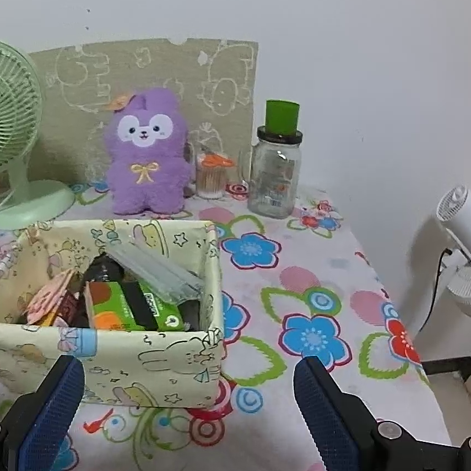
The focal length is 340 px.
the purple plush toy distance from lens - 51.4 cm.
the box at (x=130, y=368) distance from lens - 23.2 cm.
the purple plush toy measured width - 12.1 cm.
Distance (the box at (x=130, y=368), the purple plush toy at (x=149, y=174)) - 35.9 cm.
